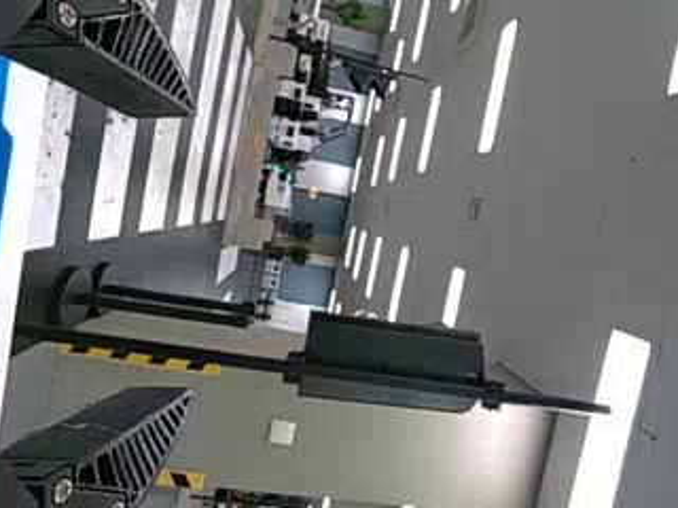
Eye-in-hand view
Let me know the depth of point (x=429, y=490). 241.7 centimeters
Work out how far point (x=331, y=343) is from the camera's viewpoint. 170.2 centimeters
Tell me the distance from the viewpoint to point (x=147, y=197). 308.8 centimeters
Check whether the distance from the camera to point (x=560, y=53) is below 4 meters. yes
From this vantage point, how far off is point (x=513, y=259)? 334.9 centimeters
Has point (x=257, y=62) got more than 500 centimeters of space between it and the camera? yes
